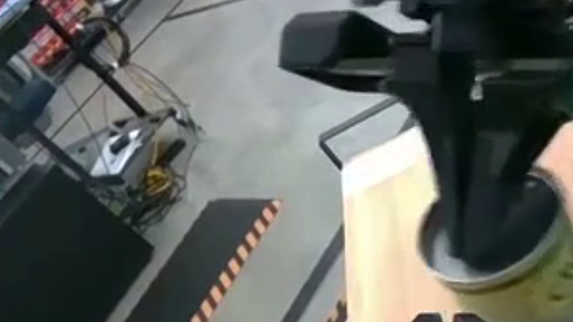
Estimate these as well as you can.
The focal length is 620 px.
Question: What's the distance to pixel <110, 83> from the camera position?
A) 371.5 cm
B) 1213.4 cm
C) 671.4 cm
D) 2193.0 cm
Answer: A)

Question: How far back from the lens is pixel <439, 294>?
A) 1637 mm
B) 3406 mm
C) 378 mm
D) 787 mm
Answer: C)

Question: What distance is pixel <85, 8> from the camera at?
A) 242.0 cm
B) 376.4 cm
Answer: B)

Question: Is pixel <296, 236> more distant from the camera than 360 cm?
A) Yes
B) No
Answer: B)

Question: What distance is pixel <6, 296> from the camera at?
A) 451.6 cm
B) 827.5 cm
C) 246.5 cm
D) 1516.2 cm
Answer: C)

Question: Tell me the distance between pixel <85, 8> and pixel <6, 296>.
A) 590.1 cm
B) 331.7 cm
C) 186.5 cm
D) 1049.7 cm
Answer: C)

